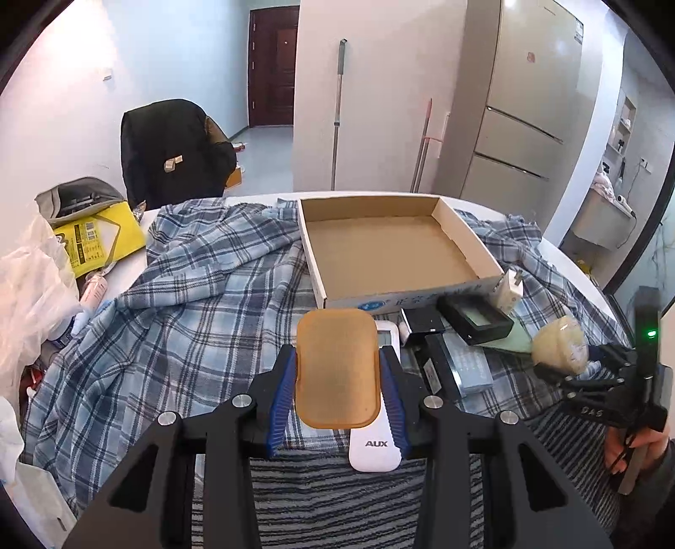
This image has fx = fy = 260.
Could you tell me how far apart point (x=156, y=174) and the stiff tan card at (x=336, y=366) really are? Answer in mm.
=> 1430 mm
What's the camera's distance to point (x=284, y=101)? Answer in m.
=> 3.202 m
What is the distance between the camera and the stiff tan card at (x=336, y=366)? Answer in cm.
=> 11.3 cm
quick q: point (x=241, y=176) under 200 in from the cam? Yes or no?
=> yes
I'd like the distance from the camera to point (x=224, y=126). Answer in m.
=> 2.701 m
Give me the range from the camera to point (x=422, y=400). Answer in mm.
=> 76 mm
